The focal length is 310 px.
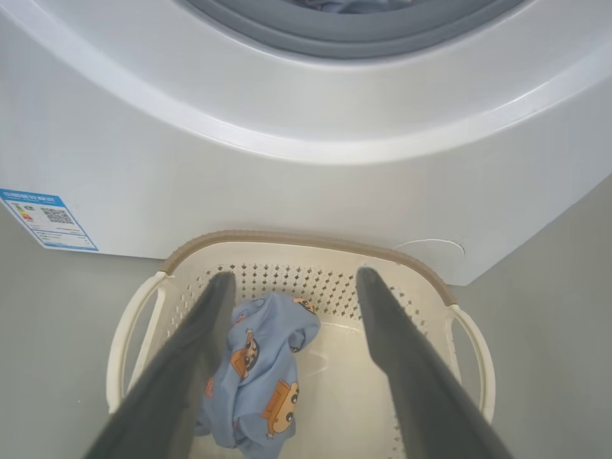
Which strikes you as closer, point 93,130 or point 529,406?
point 93,130

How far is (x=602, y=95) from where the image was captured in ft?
0.663

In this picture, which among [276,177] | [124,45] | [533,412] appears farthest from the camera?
[533,412]

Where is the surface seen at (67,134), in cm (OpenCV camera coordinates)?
(-18.2, -7.2, 23.3)

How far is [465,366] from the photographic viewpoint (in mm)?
403

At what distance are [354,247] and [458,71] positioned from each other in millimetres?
184

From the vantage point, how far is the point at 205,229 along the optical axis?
1.133 ft

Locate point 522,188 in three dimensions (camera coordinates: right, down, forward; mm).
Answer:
(197, -37, 283)

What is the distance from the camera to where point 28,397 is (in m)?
0.311

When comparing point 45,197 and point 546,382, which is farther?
point 546,382

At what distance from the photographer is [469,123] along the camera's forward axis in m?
0.238

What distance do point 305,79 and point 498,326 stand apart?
0.434 metres

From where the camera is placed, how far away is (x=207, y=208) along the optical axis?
1.030ft

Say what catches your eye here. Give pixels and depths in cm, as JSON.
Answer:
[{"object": "basket", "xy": [303, 243], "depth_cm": 33.1}, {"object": "blue label", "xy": [44, 218], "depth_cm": 32.8}, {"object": "washing machine", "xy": [279, 178], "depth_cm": 27.8}, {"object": "blue garment", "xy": [260, 363], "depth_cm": 28.7}]

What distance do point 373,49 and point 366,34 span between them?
0.010 meters

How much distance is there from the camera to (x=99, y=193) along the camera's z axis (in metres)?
0.292

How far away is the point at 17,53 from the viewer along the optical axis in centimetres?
17.9

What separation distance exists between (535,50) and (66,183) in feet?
1.255
